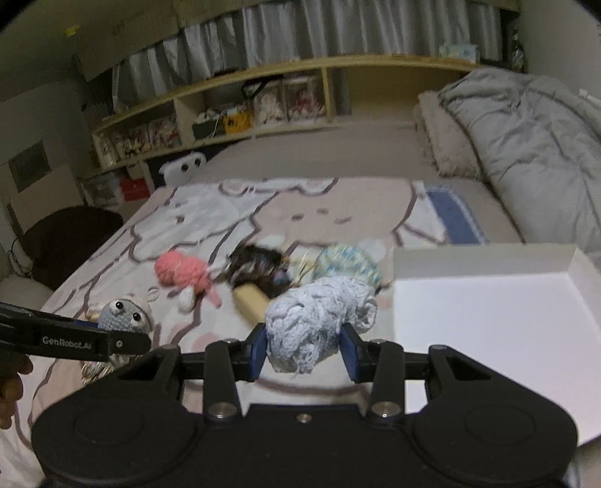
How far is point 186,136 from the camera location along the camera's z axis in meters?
1.171

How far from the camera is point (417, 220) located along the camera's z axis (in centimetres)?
44.9

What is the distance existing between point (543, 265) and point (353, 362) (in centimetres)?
39.0

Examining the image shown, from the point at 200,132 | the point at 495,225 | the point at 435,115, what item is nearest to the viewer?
the point at 495,225

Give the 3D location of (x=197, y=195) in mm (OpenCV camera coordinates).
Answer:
(-279, -167, 656)

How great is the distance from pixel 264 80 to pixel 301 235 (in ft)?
2.997

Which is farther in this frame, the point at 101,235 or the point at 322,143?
the point at 101,235

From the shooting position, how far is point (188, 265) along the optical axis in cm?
36.7

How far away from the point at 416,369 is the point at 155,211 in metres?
0.694

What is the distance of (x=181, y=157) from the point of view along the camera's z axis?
1.200 metres

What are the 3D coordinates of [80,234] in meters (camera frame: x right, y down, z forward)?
(-0.958, -0.112, 0.892)

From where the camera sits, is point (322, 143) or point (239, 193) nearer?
point (239, 193)

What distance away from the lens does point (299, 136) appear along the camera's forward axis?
1002mm

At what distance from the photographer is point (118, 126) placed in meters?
1.255

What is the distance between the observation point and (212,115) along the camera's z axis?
118.2 centimetres

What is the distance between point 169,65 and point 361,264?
5.424ft

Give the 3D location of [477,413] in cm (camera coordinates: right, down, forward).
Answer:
(3.9, 3.5, 4.8)

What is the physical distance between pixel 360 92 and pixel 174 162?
2.986 ft

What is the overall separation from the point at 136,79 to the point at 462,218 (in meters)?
1.845

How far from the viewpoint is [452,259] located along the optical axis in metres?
0.330

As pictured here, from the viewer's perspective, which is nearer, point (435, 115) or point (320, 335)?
point (320, 335)

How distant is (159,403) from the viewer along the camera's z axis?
5.2 centimetres

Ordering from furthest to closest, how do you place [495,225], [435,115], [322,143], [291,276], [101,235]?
[101,235] > [322,143] > [435,115] > [495,225] > [291,276]
